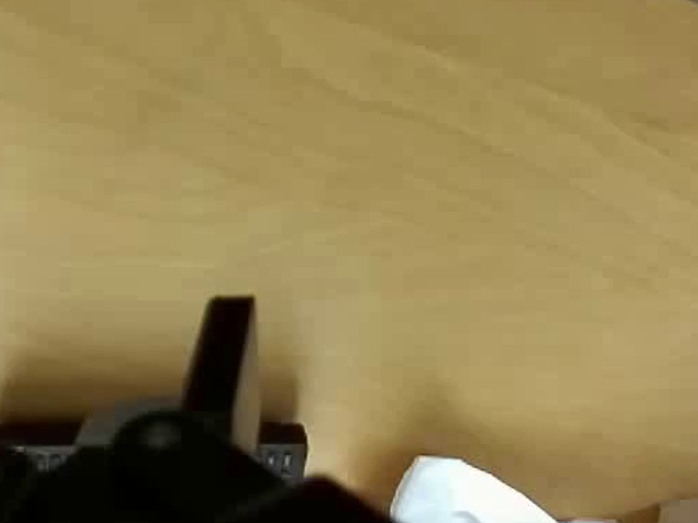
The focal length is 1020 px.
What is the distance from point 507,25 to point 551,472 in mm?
293

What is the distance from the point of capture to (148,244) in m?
0.472

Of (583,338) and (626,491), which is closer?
(583,338)

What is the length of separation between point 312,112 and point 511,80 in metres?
0.093

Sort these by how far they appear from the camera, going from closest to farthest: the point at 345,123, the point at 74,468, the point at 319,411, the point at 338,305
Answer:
the point at 74,468 → the point at 345,123 → the point at 338,305 → the point at 319,411

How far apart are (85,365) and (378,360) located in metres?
0.150

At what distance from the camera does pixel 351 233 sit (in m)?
0.491

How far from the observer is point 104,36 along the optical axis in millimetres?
411

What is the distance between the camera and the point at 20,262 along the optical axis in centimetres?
46.4

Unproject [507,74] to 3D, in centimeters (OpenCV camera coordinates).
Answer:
(7.2, -8.5, 45.8)

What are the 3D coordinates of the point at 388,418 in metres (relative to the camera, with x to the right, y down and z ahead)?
(0.022, 0.086, 0.565)

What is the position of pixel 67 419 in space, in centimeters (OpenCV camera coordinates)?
(-14.3, 8.0, 52.1)

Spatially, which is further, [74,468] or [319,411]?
[319,411]

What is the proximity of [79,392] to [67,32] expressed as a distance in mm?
191

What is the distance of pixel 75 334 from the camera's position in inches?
19.40

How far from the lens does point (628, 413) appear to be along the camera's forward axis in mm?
601

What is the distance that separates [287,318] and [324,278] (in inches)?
1.16

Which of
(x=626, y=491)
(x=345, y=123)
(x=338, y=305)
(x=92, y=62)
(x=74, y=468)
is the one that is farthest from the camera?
(x=626, y=491)

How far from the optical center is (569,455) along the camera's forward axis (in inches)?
24.09

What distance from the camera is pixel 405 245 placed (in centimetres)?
50.1

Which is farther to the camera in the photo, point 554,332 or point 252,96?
point 554,332

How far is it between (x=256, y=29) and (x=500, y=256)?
0.580ft

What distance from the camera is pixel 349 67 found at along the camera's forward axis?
0.440 meters
